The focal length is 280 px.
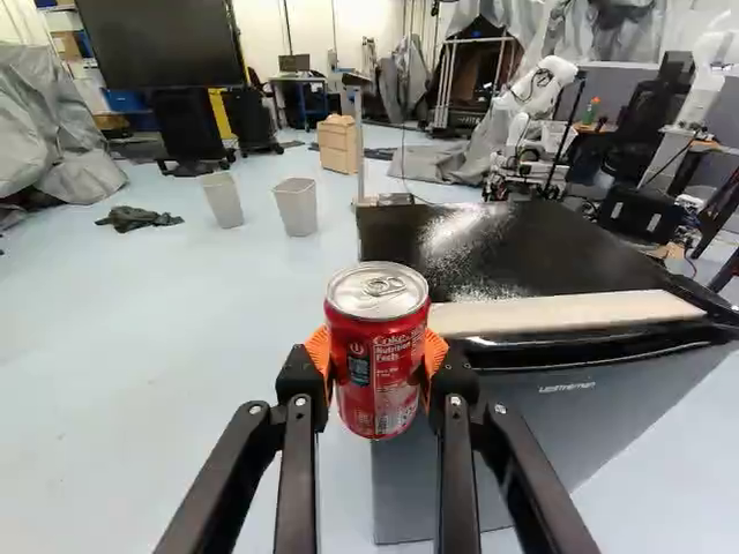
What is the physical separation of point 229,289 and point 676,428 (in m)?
2.182

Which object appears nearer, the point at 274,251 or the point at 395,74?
the point at 274,251

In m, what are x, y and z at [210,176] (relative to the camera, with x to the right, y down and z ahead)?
(-1.376, -0.916, 2.221)

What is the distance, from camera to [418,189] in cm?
308.9

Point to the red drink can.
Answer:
(378, 347)

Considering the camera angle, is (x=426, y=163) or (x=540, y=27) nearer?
(x=540, y=27)

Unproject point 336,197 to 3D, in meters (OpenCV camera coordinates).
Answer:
(-0.462, -0.954, 2.890)

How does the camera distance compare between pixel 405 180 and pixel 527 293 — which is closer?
pixel 527 293

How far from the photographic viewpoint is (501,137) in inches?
103.26

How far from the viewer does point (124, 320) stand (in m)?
1.423

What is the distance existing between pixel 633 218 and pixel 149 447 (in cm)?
226.1

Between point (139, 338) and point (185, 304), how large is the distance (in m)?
0.272

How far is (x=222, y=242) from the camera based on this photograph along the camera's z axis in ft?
6.904

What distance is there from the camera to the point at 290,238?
2175 millimetres

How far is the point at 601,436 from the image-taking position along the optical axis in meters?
0.432

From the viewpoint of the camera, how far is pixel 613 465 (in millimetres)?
906

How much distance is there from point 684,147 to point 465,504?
203.6 cm

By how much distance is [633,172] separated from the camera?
2015 mm

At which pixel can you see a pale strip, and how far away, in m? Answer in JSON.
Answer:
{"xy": [566, 313], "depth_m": 0.336}
